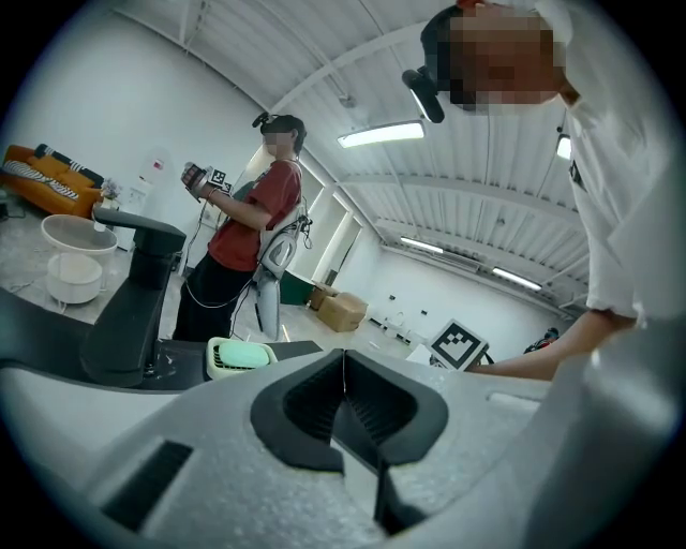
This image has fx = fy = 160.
Find the distance between the spot at pixel column 378, row 262 and the camera. Reply in plain English.
The estimated depth of the spot at pixel column 378, row 262 from the camera is 5.63 m.
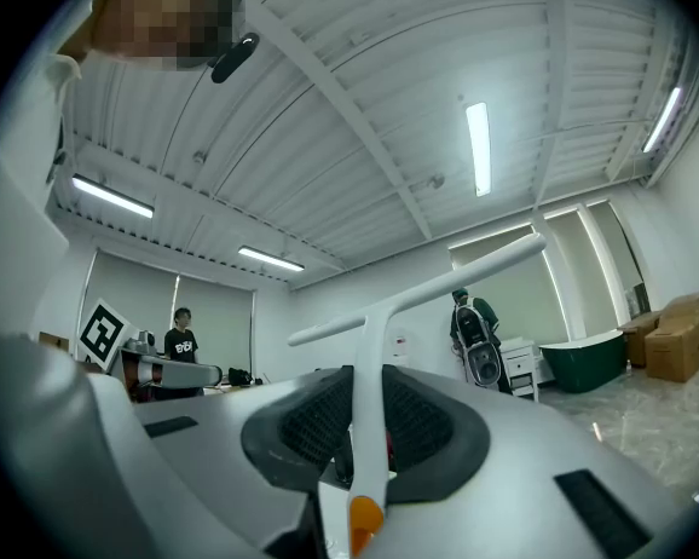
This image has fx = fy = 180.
Find the distance between the spot at pixel column 209, row 312 and the camera. Reply in plain English.
The estimated depth of the spot at pixel column 209, row 312 from the camera is 3.51 m.
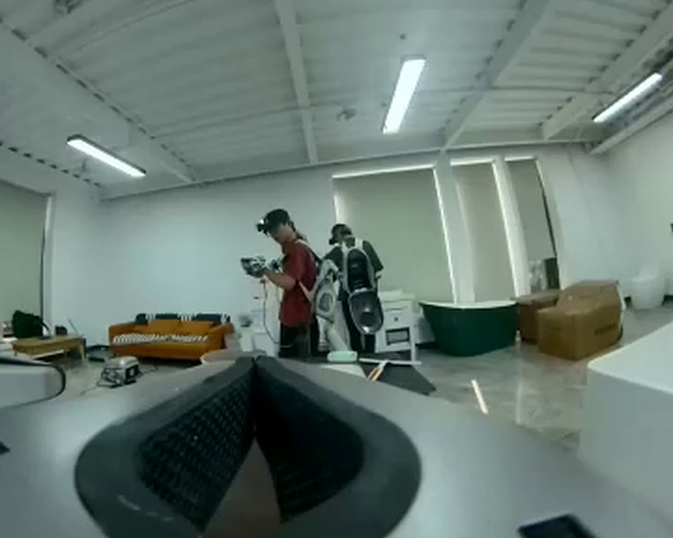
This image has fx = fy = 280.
Find the distance between the spot at pixel column 51, row 101 and the camera. Reply in plain English.
The estimated depth of the spot at pixel column 51, row 101 from the camera is 1.45 m.
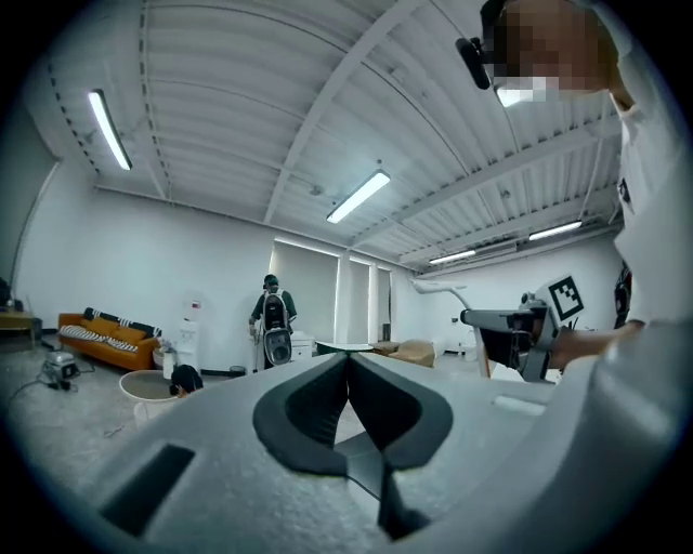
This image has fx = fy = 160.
Find the distance between the spot at pixel column 263, row 215 and the camera. Reply in plain English.
The estimated depth of the spot at pixel column 263, row 215 from the camera is 2.76 m.
